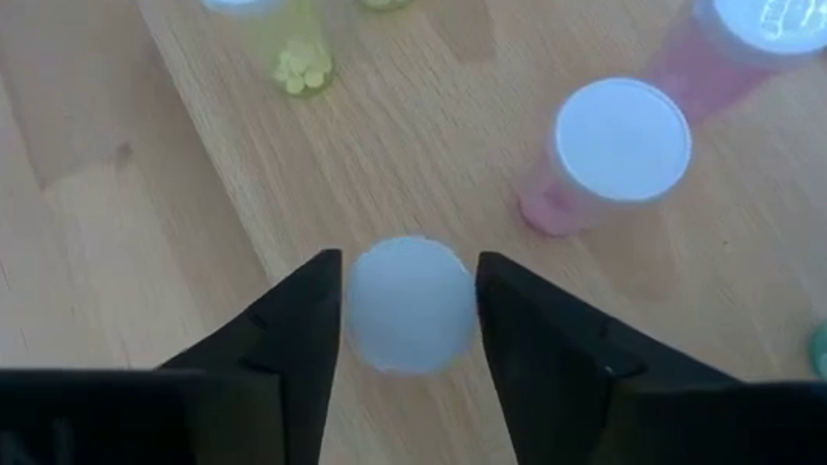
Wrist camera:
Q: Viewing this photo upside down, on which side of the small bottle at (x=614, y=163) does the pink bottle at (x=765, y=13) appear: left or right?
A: left
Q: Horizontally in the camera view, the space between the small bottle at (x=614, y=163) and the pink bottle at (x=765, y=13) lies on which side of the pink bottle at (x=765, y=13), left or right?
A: left
